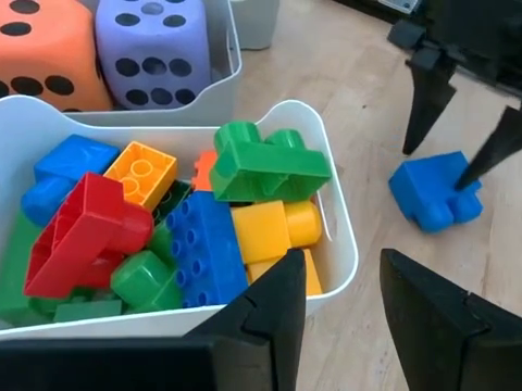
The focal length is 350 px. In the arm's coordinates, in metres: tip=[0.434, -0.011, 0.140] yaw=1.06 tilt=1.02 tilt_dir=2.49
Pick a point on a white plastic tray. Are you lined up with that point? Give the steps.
White plastic tray: pixel (331, 235)
Spot straight below the gripper: (275, 363)
Gap right in the picture ≈ 0.018 m
Gap up in the picture ≈ 0.055 m
Picture right, in the arm's axes = (cos(yaw), sin(yaw)) = (cos(1.06), sin(1.06)) = (0.489, 0.872)
Picture up, in the arm's axes = (-sin(yaw), cos(yaw)) = (-0.872, 0.489)
Move = gap right * picture right + gap up * picture up = 0.018 * (0.489, 0.872) + 0.055 * (-0.872, 0.489) = (-0.039, 0.043) m
Target = tip + move = (0.434, -0.011) + (-0.039, 0.043) = (0.395, 0.032) m
Length of the move = sqrt((-0.039)^2 + 0.043^2) = 0.058 m
Lined up (within 0.02 m)? 0.058 >= 0.02, so no
